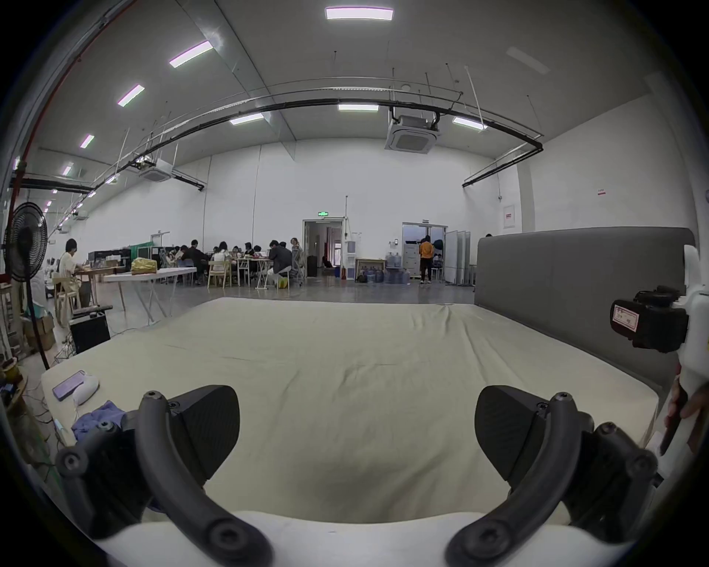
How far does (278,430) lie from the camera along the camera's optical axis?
1.051ft

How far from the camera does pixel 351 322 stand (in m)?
1.028

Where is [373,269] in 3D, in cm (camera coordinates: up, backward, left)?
(48.3, -675.6, -61.8)

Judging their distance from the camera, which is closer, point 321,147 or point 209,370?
point 209,370

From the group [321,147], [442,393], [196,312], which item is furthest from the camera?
[321,147]

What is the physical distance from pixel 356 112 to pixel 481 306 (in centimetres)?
660.5

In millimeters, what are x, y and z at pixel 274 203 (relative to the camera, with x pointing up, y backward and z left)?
(2911, -6853, 2864)

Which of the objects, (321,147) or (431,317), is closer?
(431,317)

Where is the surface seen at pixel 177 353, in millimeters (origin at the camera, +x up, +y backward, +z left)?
(-240, -528, 612)

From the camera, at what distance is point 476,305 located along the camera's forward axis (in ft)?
4.598

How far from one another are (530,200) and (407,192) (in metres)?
4.774

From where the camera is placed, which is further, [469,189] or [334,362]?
[469,189]

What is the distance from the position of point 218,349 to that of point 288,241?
689.6 centimetres

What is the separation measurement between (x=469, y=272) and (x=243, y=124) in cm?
899.7

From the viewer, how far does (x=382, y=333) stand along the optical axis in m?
0.870

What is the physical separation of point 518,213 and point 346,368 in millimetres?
8355

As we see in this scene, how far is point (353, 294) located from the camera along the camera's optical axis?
462.9 cm

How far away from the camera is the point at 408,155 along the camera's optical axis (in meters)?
6.677

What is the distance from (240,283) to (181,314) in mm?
4990

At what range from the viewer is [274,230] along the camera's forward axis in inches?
274.71

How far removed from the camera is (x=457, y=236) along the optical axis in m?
6.172

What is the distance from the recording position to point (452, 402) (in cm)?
40.4

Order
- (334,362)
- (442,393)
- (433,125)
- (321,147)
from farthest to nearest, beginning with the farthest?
(321,147), (433,125), (334,362), (442,393)
